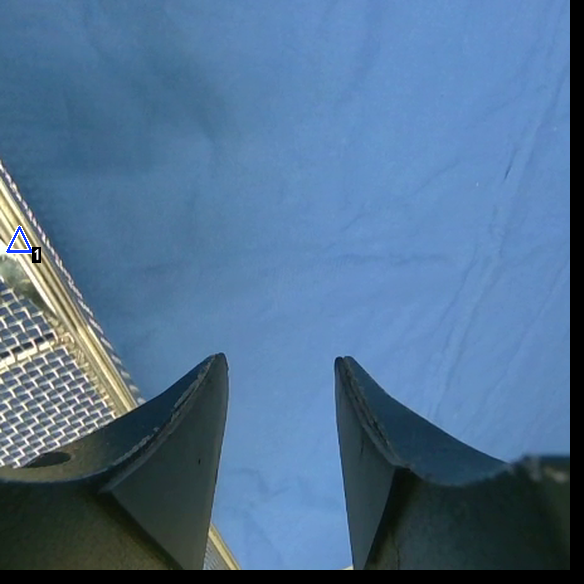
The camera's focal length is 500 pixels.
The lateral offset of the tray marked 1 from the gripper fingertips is 7 centimetres left.
